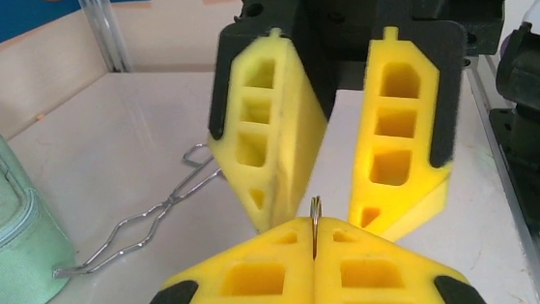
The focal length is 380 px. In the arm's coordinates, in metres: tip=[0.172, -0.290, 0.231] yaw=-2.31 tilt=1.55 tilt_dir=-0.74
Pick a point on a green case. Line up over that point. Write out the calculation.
Green case: pixel (35, 247)
Where the gripper would land: below the image
Offset right in the image: about -0.252 m
Offset up in the image: about 0.153 m
Image right, in the arm's axes = (cos(yaw), sin(yaw)) = (cos(-2.31), sin(-2.31)) = (-0.674, -0.739)
Image up, in the arm's axes = (-sin(yaw), cos(yaw)) = (0.739, -0.674)
Move = offset right * image right + offset up * image up = -0.252 * (-0.674, -0.739) + 0.153 * (0.739, -0.674) = (0.283, 0.083) m
Target = tip + move = (0.172, -0.290) + (0.283, 0.083) = (0.455, -0.207) m
Length of the move = sqrt(0.283^2 + 0.083^2) = 0.295 m
Already lined up (within 0.02 m)? 0.295 >= 0.02, so no
